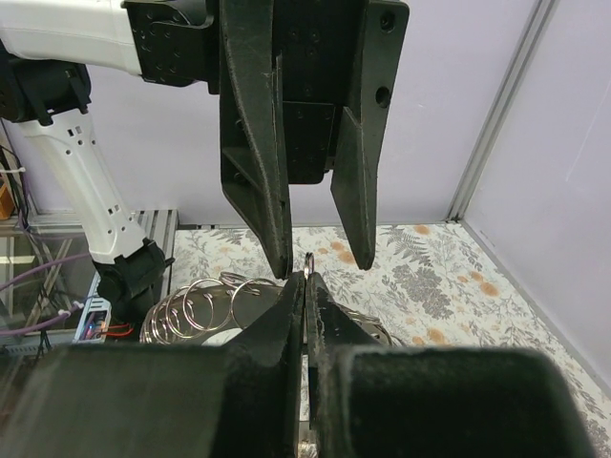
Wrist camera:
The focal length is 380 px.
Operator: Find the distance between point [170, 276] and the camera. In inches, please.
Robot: 27.5 in
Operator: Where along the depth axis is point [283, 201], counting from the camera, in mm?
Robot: 157 mm
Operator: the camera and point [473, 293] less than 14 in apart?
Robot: nope
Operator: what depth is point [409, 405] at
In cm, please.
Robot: 3.1 cm
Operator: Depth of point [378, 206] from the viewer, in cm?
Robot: 97.7 cm
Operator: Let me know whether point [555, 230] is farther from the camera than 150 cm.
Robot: nope
